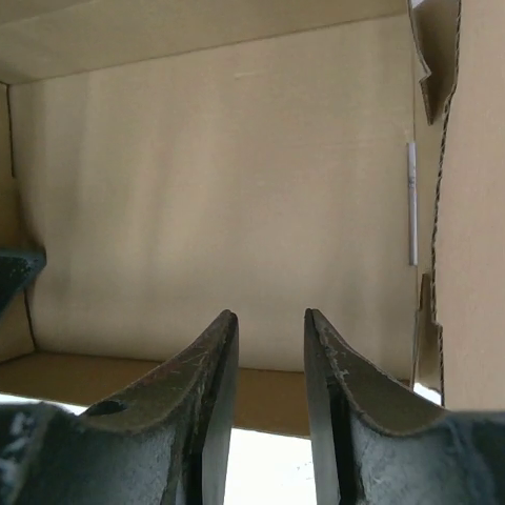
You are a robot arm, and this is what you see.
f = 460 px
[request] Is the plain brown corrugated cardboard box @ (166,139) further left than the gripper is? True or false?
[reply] true
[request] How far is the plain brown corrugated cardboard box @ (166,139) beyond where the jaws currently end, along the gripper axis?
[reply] 13.8 centimetres
